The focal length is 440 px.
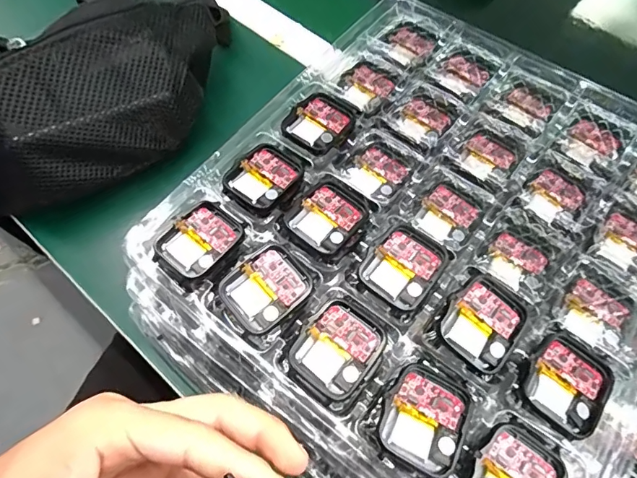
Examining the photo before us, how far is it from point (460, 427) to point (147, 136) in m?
0.316

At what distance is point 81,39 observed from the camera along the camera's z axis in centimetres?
33.5

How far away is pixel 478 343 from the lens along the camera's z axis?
0.737 ft

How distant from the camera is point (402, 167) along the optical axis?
0.287 meters

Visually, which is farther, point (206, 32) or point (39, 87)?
point (206, 32)

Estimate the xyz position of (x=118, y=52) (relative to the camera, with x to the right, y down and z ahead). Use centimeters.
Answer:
(-15.8, -14.7, 34.9)

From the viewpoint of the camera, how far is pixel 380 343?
0.219m

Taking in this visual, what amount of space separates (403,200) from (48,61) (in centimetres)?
27.7

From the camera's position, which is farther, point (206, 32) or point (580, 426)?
point (206, 32)

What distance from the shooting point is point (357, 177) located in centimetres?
28.3

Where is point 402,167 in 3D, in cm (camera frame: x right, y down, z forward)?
(5.5, -4.7, 28.7)

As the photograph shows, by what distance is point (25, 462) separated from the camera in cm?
17.0

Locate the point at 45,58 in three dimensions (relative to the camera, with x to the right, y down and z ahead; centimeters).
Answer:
(-20.0, -13.2, 32.4)

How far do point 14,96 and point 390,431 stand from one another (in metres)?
0.334

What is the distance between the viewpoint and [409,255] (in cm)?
24.3

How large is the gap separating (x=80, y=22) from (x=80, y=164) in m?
0.107

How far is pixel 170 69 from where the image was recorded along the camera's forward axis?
36.5 centimetres

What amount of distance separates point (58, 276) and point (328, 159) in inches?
41.55

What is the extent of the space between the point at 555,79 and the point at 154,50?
12.08 inches

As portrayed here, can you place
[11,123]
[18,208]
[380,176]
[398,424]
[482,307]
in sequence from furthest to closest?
1. [18,208]
2. [11,123]
3. [380,176]
4. [482,307]
5. [398,424]

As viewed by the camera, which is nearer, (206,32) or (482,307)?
(482,307)

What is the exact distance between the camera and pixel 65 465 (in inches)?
6.66

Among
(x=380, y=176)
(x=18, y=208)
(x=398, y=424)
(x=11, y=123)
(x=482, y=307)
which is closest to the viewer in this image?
(x=398, y=424)
